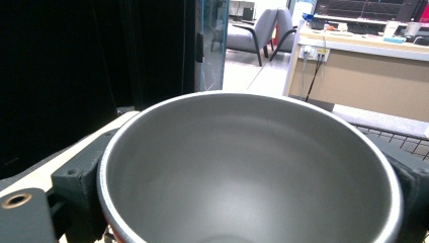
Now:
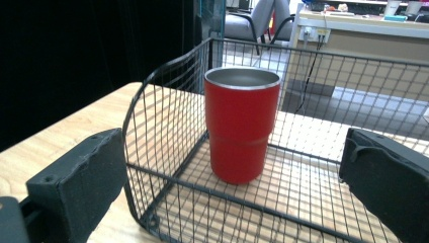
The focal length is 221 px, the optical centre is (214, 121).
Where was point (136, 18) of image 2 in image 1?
[138, 35]
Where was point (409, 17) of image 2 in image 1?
[407, 39]
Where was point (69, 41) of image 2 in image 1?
[73, 59]
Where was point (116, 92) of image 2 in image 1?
[114, 123]
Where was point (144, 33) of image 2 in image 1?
[146, 50]
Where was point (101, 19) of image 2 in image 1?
[105, 37]
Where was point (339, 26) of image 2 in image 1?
[338, 46]
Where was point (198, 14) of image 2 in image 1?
[200, 31]
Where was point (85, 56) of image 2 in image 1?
[88, 72]
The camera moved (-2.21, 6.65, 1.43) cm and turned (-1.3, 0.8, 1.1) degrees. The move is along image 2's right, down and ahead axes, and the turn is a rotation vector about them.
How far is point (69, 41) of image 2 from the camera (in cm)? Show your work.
In image 1: (73, 59)
Lens distortion: small
Without the rotation = (73, 59) rotated by (1.3, -0.8, -1.1) degrees = (66, 56)
Shift in y = 56 - 41 = 15 px
Pixels from centre = 56 - 121 = -65 px
Depth = (focal length * move down - pixels from centre * move ahead) / shift = (221 * 6.65 - (-65) * 1.43) / 15 = (1469.65 - (-92.95)) / 15 = 1562.6 / 15 = 104.2 cm
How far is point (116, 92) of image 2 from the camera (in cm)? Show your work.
In image 1: (114, 123)
Lens distortion: small
Without the rotation = (114, 123) rotated by (1.3, -0.8, -1.1) degrees = (110, 120)
Shift in y = 120 - 92 = 28 px
Pixels from centre = 120 - 121 = -1 px
Depth = (focal length * move down - pixels from centre * move ahead) / shift = (221 * 6.65 - (-1) * 1.43) / 28 = (1469.65 - (-1.43)) / 28 = 1471.08 / 28 = 52.5 cm
